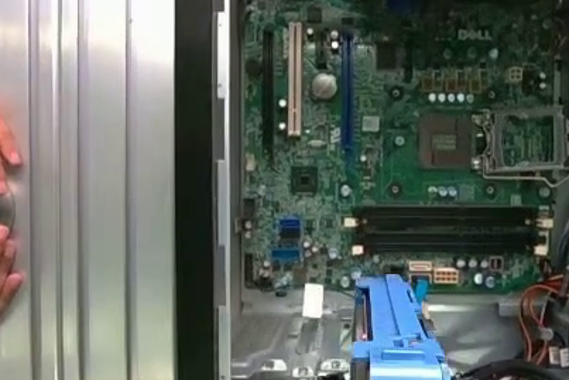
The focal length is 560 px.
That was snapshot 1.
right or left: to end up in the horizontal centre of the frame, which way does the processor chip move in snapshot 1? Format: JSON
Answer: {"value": "left"}
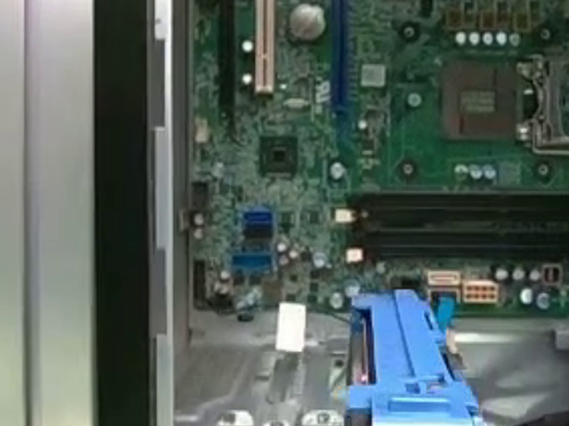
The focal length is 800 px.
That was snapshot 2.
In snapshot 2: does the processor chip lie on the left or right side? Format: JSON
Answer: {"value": "right"}
